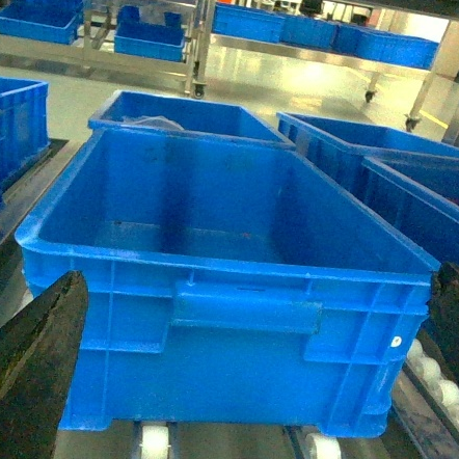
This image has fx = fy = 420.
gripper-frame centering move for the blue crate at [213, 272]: 0.002 m left, 0.097 m down
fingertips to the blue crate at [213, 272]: 0.171 m
